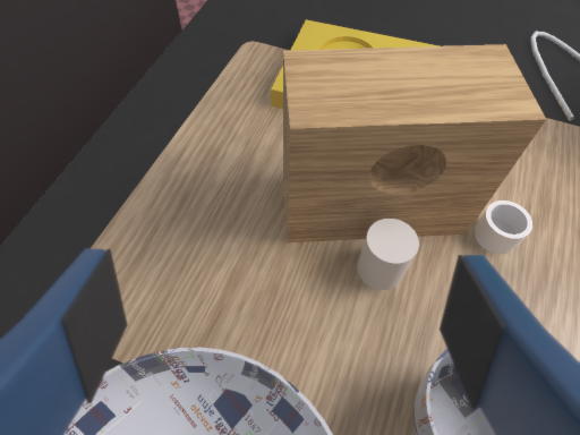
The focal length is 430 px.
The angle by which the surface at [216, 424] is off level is 33°.
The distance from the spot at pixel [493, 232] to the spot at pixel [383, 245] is 85 millimetres.
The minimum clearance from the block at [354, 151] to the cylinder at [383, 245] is 8 millimetres.
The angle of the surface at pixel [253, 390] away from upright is 37°.
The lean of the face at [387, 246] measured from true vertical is 90°.
